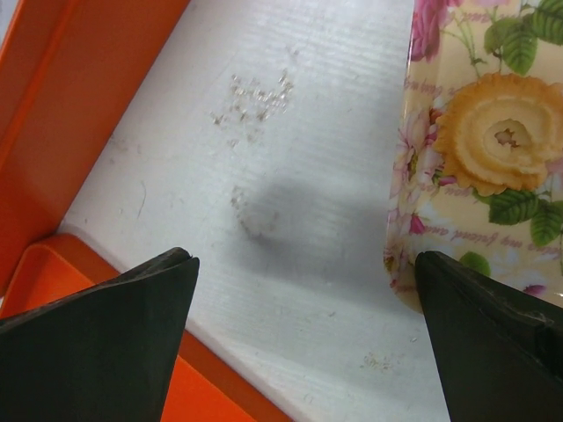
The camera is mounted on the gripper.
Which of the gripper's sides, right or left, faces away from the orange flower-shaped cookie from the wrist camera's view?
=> left
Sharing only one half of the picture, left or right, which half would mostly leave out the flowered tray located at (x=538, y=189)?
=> left
